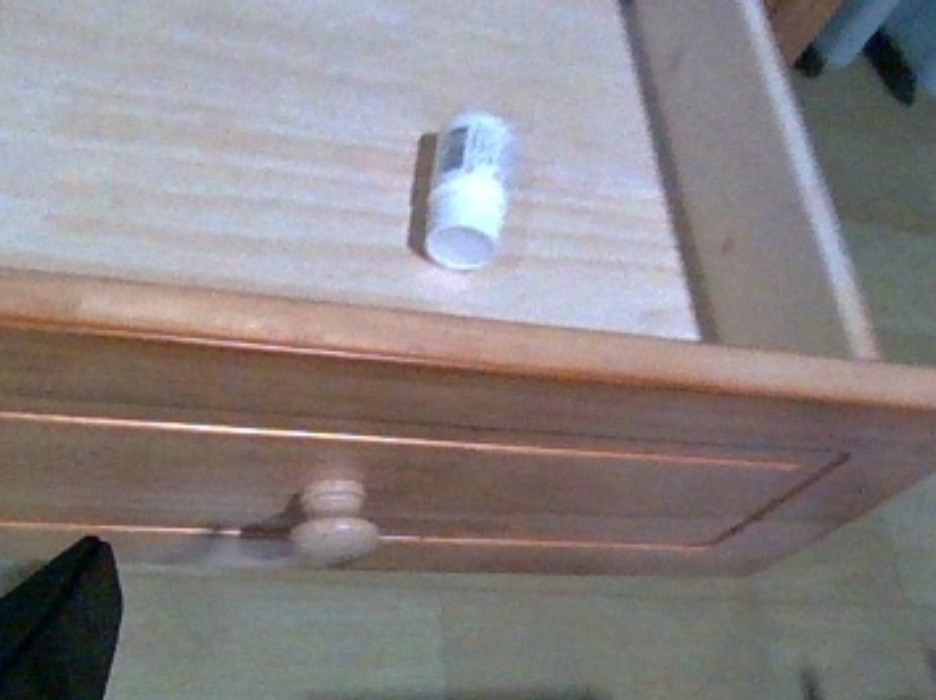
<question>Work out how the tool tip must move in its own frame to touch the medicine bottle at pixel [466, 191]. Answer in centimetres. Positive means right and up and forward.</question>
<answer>0.2, -7.5, 30.3</answer>
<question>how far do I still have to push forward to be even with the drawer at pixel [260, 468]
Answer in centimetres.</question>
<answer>15.9</answer>
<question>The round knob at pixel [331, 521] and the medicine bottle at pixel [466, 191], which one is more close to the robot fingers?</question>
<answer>round knob</answer>
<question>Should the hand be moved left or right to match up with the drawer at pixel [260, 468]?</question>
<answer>left</answer>
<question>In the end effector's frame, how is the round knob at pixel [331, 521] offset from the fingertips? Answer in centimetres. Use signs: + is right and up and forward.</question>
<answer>-4.1, -12.7, 17.0</answer>
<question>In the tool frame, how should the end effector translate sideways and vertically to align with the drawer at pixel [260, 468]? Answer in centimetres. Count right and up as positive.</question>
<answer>-5.8, -10.0</answer>
